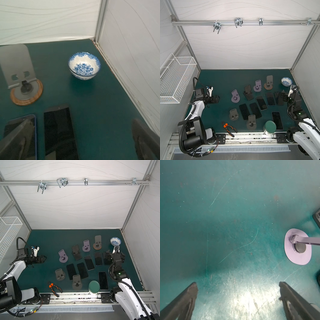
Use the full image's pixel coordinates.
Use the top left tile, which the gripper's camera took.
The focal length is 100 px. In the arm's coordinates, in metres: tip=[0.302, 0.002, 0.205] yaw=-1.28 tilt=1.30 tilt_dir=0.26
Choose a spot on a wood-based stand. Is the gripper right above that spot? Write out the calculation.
Wood-based stand: at (25, 87)
Where the gripper would land: (71, 159)
Error right in the picture ≈ -0.155 m
Error up in the picture ≈ 0.159 m
Picture right, in the arm's axes = (cos(yaw), sin(yaw)) = (cos(-1.28), sin(-1.28)) = (0.287, -0.958)
Picture up, in the arm's axes = (-sin(yaw), cos(yaw)) = (0.958, 0.287)
Move = error right * picture right + error up * picture up = -0.155 * (0.287, -0.958) + 0.159 * (0.958, 0.287) = (0.108, 0.194) m
Goal = tip + move = (0.302, 0.002) + (0.108, 0.194) = (0.410, 0.196) m
Length of the move = sqrt(0.108^2 + 0.194^2) = 0.222 m
Lined up (within 0.02 m)? 0.222 >= 0.02, so no
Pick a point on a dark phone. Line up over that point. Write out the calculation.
Dark phone: at (59, 128)
Where the gripper would land: (71, 159)
Error right in the picture ≈ -0.034 m
Error up in the picture ≈ 0.057 m
Picture right, in the arm's axes = (cos(yaw), sin(yaw)) = (cos(-1.28), sin(-1.28)) = (0.287, -0.958)
Picture up, in the arm's axes = (-sin(yaw), cos(yaw)) = (0.958, 0.287)
Move = error right * picture right + error up * picture up = -0.034 * (0.287, -0.958) + 0.057 * (0.958, 0.287) = (0.045, 0.049) m
Goal = tip + move = (0.302, 0.002) + (0.045, 0.049) = (0.347, 0.051) m
Length of the move = sqrt(0.045^2 + 0.049^2) = 0.067 m
Lined up already (within 0.02 m)? 0.067 >= 0.02, so no
